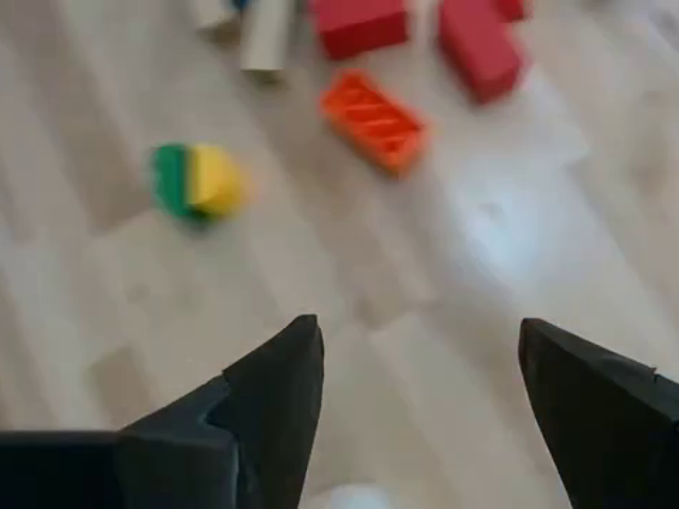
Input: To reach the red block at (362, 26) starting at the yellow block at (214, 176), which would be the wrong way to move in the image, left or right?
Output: Left.
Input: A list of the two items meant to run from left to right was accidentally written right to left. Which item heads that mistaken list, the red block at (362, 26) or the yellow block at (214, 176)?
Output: The red block.
